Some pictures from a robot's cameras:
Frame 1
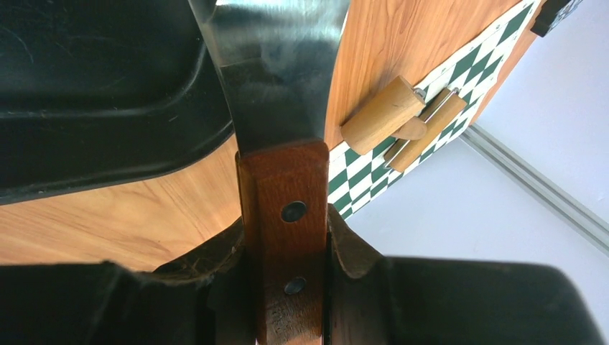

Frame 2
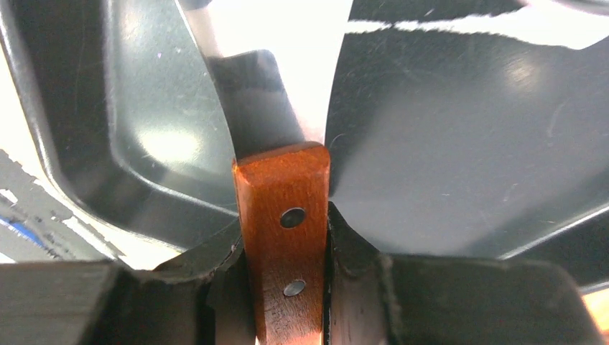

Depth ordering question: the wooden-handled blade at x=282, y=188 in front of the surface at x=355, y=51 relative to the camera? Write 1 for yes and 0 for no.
1
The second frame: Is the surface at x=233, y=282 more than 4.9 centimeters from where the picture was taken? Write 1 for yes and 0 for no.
1
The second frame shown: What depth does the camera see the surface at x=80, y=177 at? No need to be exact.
14 centimeters
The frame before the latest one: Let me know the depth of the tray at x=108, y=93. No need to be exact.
11 centimeters
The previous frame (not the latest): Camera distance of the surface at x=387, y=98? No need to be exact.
22 centimeters
